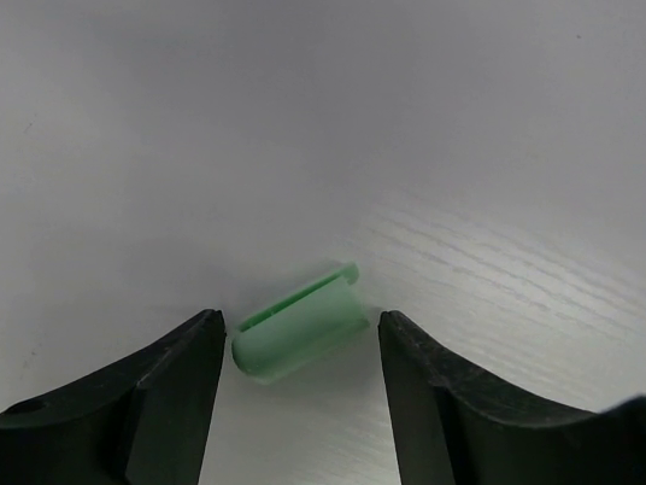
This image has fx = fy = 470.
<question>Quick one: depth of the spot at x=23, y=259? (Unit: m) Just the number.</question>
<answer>0.146</answer>
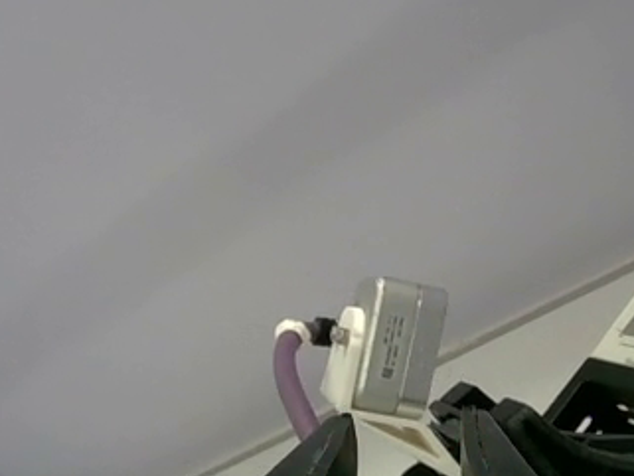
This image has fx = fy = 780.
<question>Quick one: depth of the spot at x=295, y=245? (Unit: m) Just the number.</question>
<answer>0.776</answer>
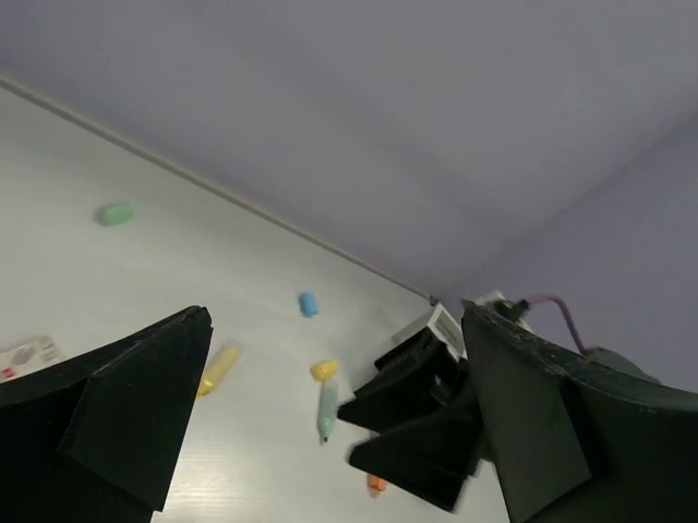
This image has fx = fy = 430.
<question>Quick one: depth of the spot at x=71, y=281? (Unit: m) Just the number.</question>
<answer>0.461</answer>
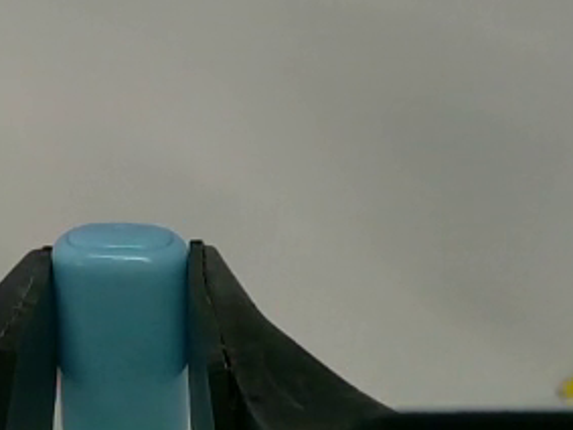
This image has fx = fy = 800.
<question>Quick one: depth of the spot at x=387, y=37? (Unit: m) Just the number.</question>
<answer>0.412</answer>
